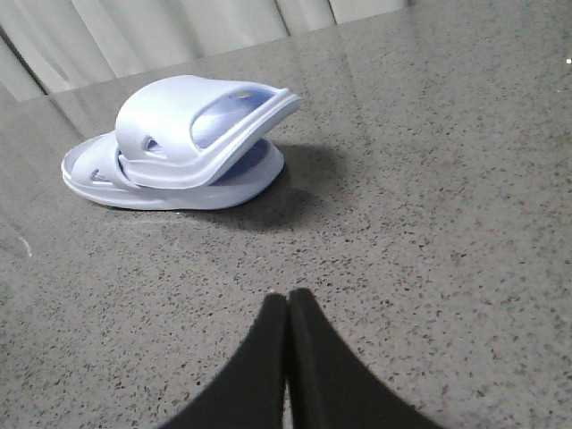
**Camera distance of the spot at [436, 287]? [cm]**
The spot at [436, 287] has a depth from the camera of 22.2 cm.

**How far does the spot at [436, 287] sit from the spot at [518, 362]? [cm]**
Measured point to point, the spot at [518, 362] and the spot at [436, 287] are 5.1 cm apart.

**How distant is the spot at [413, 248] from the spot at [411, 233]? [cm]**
Straight-line distance, the spot at [411, 233] to the spot at [413, 248]: 1.1 cm.

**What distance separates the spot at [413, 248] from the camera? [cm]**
In this image, the depth of the spot at [413, 248] is roughly 24.7 cm.

